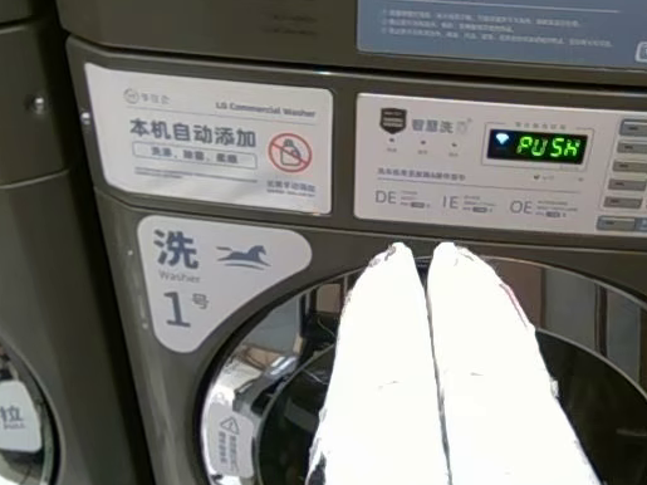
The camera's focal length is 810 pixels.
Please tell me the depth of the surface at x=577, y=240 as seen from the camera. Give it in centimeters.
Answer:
63.2
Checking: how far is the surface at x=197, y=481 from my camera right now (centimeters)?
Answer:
87.6
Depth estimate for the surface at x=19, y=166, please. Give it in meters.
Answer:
0.702
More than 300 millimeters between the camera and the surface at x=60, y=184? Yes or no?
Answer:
yes
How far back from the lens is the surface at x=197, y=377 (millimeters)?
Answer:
780
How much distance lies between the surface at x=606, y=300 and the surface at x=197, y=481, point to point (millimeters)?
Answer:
476
